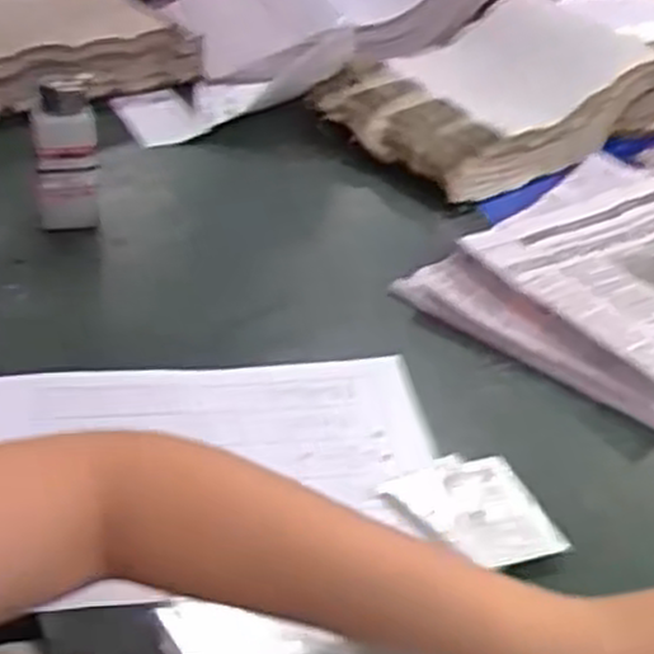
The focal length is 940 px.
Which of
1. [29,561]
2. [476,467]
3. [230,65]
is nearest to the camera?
[29,561]

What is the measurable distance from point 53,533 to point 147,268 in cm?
41.7

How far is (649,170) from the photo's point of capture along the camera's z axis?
1067mm

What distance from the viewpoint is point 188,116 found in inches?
42.53

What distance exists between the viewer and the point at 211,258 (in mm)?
818

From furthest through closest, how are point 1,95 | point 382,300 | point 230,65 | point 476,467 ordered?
1. point 230,65
2. point 1,95
3. point 382,300
4. point 476,467

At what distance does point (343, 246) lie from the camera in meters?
0.85

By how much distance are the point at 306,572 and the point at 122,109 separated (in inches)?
31.43

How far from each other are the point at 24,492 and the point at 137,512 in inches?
1.91

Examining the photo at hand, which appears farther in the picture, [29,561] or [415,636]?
[29,561]

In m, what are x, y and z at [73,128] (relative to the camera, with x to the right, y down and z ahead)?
(-0.210, -0.164, 0.782)

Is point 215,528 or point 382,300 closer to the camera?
point 215,528

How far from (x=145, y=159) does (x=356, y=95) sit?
0.27 metres

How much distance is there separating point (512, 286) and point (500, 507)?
27.1 centimetres

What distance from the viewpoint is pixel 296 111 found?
1066 mm

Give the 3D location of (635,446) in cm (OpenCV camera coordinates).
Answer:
(21.8, 8.5, 66.9)

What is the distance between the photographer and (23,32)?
1.05m

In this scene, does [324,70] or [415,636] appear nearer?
[415,636]

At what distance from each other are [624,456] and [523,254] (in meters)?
0.26

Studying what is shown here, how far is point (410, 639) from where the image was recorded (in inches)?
14.67

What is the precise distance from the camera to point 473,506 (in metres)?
0.59

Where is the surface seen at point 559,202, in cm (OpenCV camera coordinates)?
(23.1, -12.4, 94.6)

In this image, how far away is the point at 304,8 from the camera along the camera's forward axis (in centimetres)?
124.7
